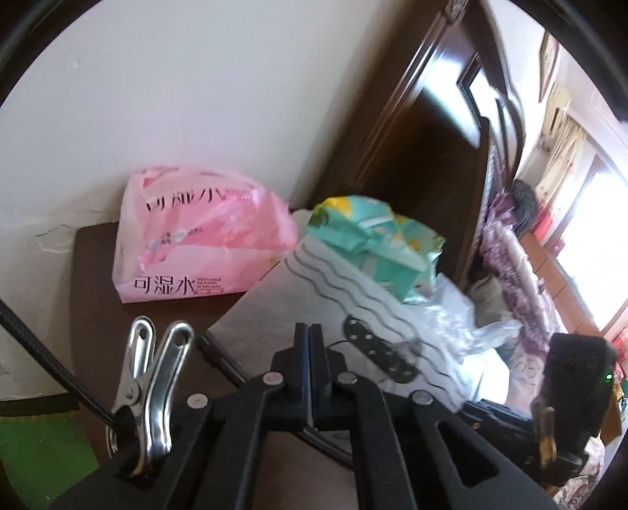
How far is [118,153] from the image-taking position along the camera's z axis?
0.457 ft

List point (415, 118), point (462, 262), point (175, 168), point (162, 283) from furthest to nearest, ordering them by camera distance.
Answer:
point (462, 262) → point (415, 118) → point (175, 168) → point (162, 283)

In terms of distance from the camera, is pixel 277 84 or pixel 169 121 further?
pixel 277 84

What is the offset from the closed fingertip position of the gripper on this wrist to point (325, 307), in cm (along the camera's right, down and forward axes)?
(1.3, -1.1, 0.9)

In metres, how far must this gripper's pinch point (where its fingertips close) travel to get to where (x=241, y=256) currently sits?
0.076

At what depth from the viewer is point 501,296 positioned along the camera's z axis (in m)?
0.380

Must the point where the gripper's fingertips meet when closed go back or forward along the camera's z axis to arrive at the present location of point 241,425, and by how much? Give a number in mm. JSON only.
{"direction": "back", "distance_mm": 75}

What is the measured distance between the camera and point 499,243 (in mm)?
399

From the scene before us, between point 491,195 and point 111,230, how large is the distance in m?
0.599

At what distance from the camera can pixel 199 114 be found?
0.162 metres

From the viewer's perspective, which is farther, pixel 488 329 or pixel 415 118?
pixel 415 118

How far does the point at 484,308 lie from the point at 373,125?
0.427 meters

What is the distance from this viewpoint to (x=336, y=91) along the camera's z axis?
0.213 m

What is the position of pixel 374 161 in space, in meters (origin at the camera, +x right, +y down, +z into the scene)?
(0.093, -0.140, 0.286)

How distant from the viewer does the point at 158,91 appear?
123 mm

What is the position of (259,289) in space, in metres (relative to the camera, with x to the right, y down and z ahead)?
(-0.028, 0.014, 0.149)

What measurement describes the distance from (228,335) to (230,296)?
1.79 inches

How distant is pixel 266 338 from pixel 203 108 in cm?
19.1

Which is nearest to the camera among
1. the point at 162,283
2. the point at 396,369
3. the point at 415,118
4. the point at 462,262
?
the point at 396,369

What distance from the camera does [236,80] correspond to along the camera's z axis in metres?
0.155

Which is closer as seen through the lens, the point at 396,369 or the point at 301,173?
the point at 396,369

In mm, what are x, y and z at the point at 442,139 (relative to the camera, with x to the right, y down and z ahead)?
(231, -214, 310)

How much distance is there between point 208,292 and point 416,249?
27.2cm

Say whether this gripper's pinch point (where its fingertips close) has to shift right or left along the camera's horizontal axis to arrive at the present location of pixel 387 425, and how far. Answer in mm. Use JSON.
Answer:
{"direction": "right", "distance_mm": 24}

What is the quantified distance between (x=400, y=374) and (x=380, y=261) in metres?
0.100

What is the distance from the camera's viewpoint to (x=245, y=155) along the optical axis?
0.223 meters

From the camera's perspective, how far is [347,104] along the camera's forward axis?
23.5 cm
